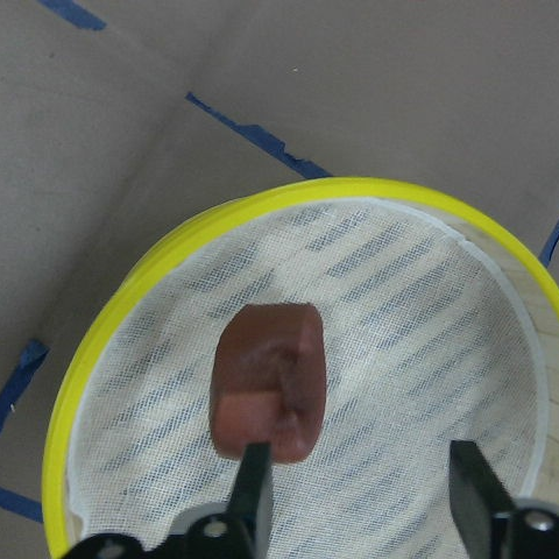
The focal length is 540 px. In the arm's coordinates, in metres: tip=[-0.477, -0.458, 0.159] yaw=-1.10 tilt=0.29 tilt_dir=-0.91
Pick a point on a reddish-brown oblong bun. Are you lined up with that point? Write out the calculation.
Reddish-brown oblong bun: at (269, 379)
Spot straight below the gripper: (311, 420)
Gap right in the image ~ -0.016 m
Gap up in the image ~ 0.017 m
Image right, in the arm's axes = (cos(yaw), sin(yaw)) = (cos(-1.10), sin(-1.10)) = (0.454, -0.891)
Image up, in the arm's axes = (-sin(yaw), cos(yaw)) = (0.891, 0.454)
Move = gap right * image right + gap up * image up = -0.016 * (0.454, -0.891) + 0.017 * (0.891, 0.454) = (0.008, 0.022) m
New position = tip + move = (-0.477, -0.458) + (0.008, 0.022) = (-0.469, -0.436) m
Length of the move = sqrt(0.008**2 + 0.022**2) = 0.023 m
Lined up (within 0.02 m)? 0.023 >= 0.02, so no
